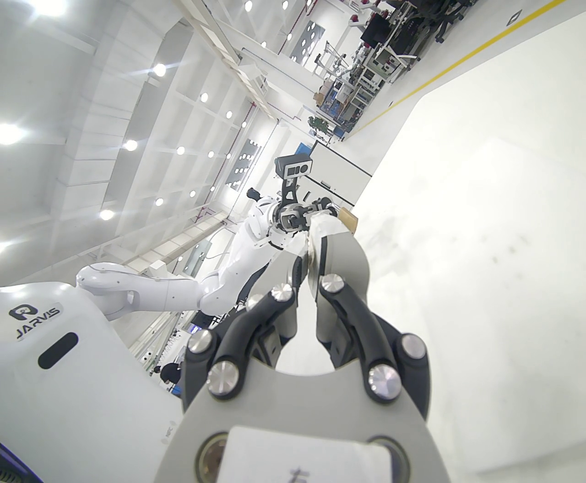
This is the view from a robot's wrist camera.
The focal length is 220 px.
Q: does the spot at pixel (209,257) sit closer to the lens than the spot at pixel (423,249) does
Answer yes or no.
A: No.
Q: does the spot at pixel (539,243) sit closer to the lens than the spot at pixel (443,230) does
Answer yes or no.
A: Yes.
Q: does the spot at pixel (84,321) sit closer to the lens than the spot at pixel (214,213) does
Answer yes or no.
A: Yes.
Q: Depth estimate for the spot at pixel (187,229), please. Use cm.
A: Around 599.8 centimetres.
